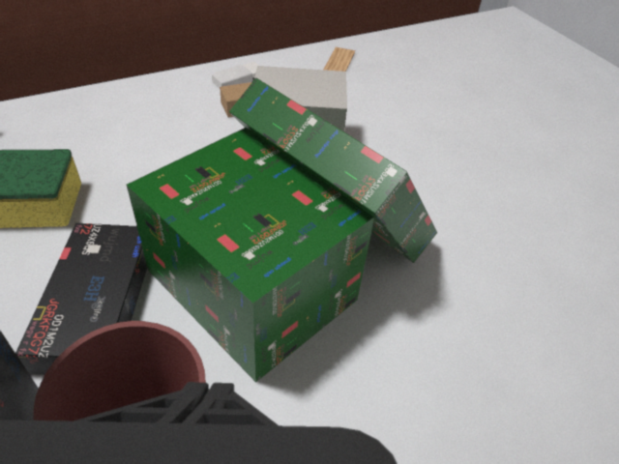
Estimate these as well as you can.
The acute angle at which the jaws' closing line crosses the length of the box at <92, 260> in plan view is 89°.
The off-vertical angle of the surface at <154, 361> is 8°.
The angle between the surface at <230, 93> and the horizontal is 1°.
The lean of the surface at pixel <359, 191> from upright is 55°.
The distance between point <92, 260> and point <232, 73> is 30cm.
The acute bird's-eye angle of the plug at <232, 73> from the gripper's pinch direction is 39°.
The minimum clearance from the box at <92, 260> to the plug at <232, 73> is 24cm.
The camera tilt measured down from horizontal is 46°.
